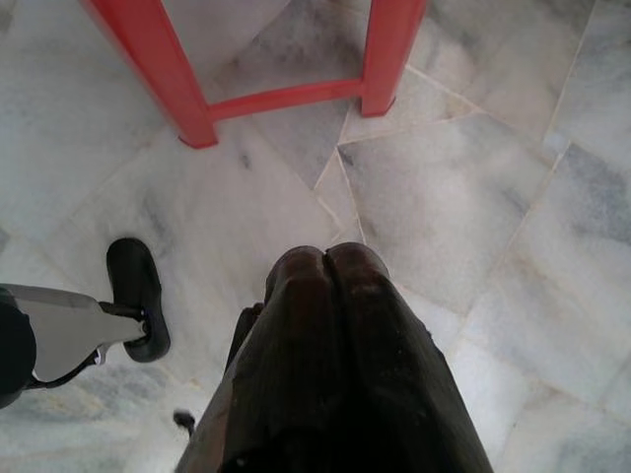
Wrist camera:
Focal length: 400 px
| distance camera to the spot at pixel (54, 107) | 60cm. |
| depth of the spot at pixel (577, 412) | 65cm. |
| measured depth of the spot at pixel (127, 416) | 64cm. |
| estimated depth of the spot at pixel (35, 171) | 61cm. |
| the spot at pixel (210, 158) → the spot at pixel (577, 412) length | 73cm. |
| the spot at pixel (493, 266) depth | 64cm. |
